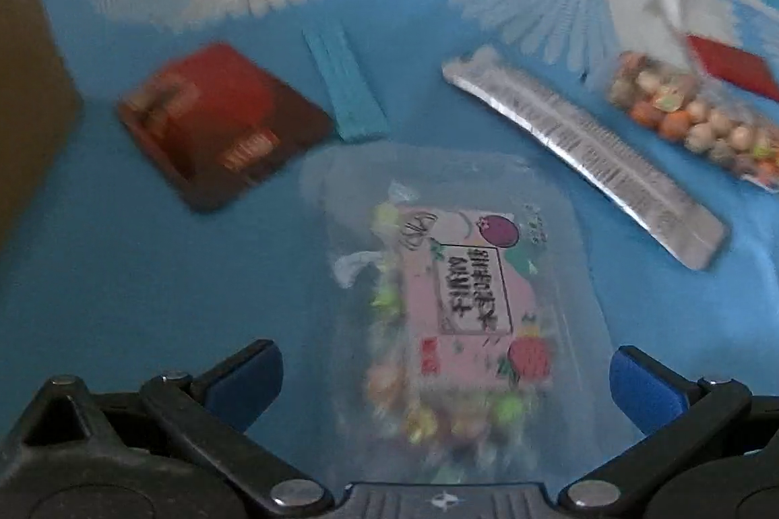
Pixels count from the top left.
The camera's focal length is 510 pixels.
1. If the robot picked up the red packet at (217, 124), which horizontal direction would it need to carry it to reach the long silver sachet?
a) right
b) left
a
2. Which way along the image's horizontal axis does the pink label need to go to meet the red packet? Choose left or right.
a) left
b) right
a
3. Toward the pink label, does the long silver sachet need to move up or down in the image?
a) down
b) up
a
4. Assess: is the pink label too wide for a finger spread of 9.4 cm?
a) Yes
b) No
b
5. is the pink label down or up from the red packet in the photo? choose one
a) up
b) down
b
